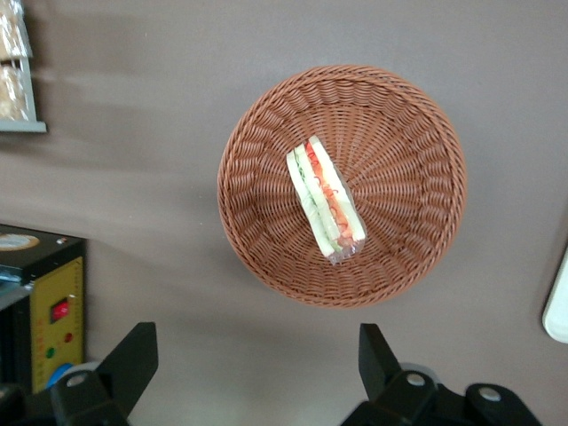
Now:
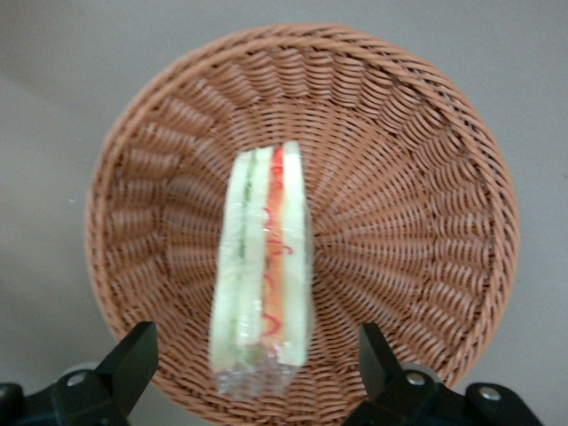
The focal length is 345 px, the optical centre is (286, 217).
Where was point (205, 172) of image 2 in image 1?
[271, 174]
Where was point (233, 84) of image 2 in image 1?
[269, 120]
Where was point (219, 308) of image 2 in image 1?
[315, 230]
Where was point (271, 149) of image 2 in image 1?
[302, 145]
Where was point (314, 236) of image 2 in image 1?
[346, 183]
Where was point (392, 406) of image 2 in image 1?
on the gripper
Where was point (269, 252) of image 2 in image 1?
[327, 196]
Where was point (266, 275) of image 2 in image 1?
[331, 206]
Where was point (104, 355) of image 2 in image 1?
[254, 305]
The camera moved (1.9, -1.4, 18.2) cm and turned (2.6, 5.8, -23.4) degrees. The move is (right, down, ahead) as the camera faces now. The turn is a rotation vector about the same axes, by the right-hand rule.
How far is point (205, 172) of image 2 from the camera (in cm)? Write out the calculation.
Same point in image 1: (271, 174)
Lens distortion: small
Corrected for the turn = (271, 174) rotated by (-2.6, -5.8, 23.4) degrees = (252, 180)
Disparity in x = 252 − 205 = 47 px
Pixels from centre = 252 − 286 = -34 px
Depth = (focal length × move right − pixels from centre × move ahead) ÷ disparity = (345 × 1.9 − (-34) × 18.2) ÷ 47 = (655.5 − (-618.8)) ÷ 47 = 1274.3 ÷ 47 = 27.1 cm
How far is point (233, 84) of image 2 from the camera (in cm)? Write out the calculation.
Same point in image 1: (269, 120)
Lens distortion: small
Corrected for the turn = (269, 120) rotated by (-2.6, -5.8, 23.4) degrees = (272, 130)
Disparity in y = 130 − 84 = 46 px
Pixels from centre = 130 − 217 = -87 px
Depth = (focal length × move down − pixels from centre × move ahead) ÷ disparity = (345 × (-1.4) − (-87) × 18.2) ÷ 46 = (-483 − (-1583.4)) ÷ 46 = 1100.4 ÷ 46 = 23.9 cm
